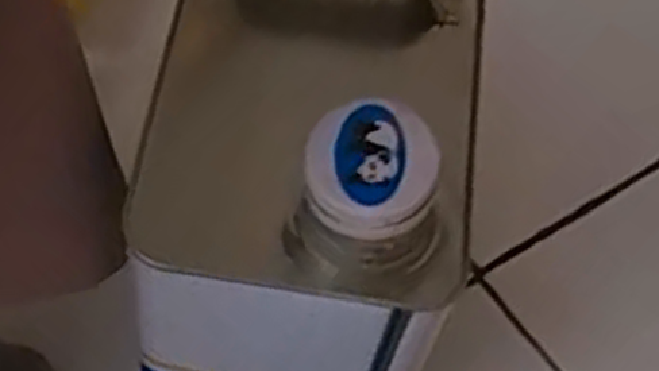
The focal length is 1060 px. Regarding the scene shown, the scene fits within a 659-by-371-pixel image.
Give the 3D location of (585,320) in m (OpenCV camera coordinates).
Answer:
(0.184, 0.098, 0.793)

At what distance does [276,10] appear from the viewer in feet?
1.28

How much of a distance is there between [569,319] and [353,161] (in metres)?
0.53

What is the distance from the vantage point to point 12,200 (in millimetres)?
320

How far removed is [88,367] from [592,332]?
406 mm

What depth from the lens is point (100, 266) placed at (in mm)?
347

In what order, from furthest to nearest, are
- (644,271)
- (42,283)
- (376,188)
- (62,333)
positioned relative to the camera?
(644,271)
(62,333)
(42,283)
(376,188)

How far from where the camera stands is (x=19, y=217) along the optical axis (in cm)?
32.5

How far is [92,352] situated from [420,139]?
28.6cm

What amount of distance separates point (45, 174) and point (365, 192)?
98mm

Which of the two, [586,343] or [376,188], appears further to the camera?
[586,343]

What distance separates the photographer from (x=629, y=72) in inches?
29.79

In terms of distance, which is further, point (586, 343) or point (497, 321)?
point (586, 343)

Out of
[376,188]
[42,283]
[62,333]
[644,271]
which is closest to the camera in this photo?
[376,188]

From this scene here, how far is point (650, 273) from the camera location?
0.77m

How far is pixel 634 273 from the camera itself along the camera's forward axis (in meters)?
0.77

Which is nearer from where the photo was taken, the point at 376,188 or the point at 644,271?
the point at 376,188

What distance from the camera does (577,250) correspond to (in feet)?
2.59

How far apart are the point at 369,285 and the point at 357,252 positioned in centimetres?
1.0

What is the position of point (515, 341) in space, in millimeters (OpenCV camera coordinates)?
(98, 83, 577)

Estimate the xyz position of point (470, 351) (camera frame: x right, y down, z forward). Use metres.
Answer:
(0.075, 0.089, 0.578)

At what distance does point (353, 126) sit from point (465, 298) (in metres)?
0.29

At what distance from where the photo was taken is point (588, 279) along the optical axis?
78.9 cm
